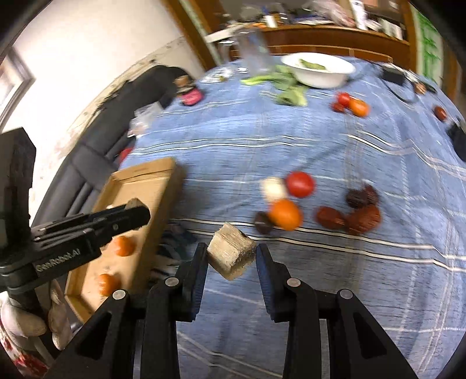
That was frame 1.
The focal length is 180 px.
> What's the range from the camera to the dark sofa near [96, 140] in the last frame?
About 0.858 m
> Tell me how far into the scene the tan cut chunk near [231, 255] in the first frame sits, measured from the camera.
About 0.104 m
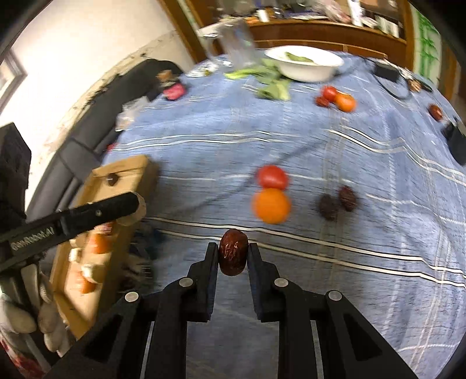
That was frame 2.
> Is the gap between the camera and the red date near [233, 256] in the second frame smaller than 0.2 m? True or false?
True
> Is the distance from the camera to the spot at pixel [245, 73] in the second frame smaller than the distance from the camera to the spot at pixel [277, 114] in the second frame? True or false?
False
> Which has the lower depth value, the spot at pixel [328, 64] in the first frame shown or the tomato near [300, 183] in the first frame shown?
The tomato near [300, 183] in the first frame shown
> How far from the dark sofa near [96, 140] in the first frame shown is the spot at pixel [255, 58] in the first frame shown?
About 1.058 m
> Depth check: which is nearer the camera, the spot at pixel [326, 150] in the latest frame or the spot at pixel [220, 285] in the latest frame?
The spot at pixel [220, 285] in the latest frame
